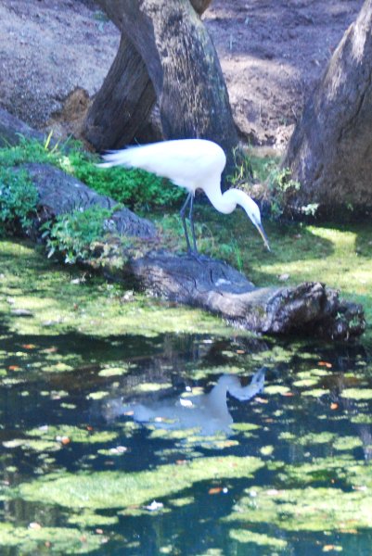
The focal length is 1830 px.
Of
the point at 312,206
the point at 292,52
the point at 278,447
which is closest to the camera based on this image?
the point at 278,447

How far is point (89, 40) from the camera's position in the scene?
75.2ft

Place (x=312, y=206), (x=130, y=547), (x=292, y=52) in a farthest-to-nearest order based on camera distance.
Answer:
1. (x=292, y=52)
2. (x=312, y=206)
3. (x=130, y=547)

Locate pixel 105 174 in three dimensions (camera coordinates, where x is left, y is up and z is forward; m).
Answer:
(0.74, 0.95, 16.70)

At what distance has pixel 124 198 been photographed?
651 inches

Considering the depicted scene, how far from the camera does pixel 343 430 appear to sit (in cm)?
810

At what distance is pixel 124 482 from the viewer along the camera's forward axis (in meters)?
7.04

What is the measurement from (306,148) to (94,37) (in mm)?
8664

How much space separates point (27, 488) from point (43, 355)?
10.1 feet

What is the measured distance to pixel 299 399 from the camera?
880 cm

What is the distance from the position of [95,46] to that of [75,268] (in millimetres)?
9408

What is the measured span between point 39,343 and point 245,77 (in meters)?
12.4

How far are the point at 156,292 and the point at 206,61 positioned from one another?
4.03 m

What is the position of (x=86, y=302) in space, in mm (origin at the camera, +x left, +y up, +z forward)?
(646, -160, 11891)

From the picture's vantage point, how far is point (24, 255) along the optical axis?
14023mm

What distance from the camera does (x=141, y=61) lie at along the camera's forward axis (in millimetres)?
17359

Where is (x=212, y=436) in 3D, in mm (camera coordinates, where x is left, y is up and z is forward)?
(-117, -693, 7965)

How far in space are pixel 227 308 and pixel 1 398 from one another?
2773 mm

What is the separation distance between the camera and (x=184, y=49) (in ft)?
51.3

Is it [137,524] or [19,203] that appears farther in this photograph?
[19,203]

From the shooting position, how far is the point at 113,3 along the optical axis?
16281 millimetres

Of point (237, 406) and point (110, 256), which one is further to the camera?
point (110, 256)
